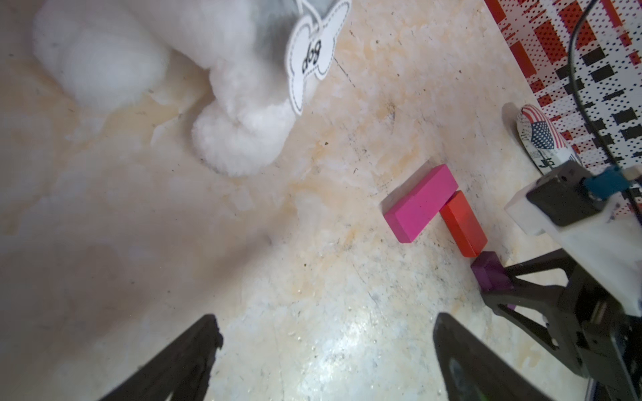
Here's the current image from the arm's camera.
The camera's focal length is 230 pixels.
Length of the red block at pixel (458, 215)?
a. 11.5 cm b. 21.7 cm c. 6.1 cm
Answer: c.
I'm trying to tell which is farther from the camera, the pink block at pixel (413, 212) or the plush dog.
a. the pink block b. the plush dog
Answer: a.
